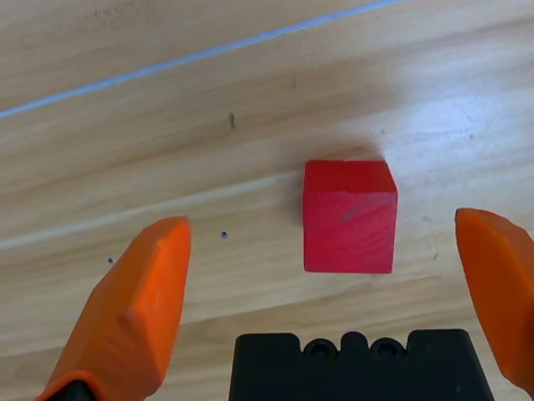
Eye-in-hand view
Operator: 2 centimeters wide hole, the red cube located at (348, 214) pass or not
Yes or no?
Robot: No
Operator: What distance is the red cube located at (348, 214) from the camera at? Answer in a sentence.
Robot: The red cube located at (348, 214) has a depth from the camera of 7.5 inches.
